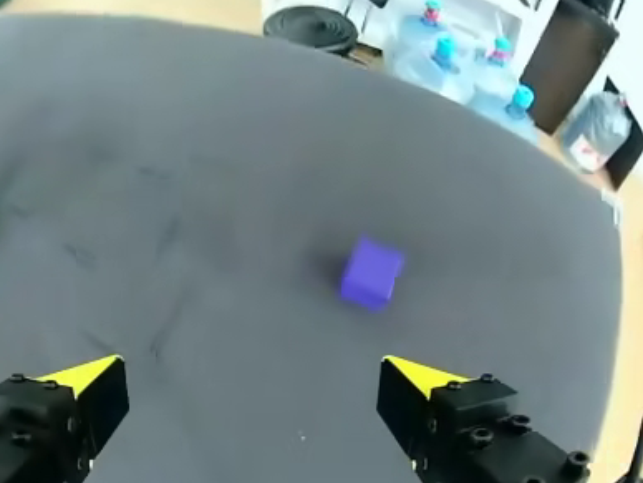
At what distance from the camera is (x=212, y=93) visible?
292 mm

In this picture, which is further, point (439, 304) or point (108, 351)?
point (439, 304)

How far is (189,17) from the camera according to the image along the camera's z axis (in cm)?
153.0

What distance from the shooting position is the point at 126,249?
0.221 meters

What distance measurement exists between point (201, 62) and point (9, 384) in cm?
34.1

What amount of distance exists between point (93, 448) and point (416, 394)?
0.089 metres

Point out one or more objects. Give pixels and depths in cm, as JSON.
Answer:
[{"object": "purple cube", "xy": [370, 273], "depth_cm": 20.4}]

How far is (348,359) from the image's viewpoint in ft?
0.696

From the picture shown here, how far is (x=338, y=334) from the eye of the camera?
21.8 centimetres

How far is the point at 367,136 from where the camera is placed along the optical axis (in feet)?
0.943

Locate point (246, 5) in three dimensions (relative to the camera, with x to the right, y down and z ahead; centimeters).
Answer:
(-37.0, -132.2, 160.9)

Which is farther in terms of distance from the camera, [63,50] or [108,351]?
[63,50]

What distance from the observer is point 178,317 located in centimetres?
20.8

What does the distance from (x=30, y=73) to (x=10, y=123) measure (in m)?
0.097

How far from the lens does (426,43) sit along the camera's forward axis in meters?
0.942

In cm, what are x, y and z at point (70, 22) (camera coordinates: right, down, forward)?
(-36.0, -33.6, 34.7)

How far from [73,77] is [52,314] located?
0.279 m

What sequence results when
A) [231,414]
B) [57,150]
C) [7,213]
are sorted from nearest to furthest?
1. [231,414]
2. [7,213]
3. [57,150]
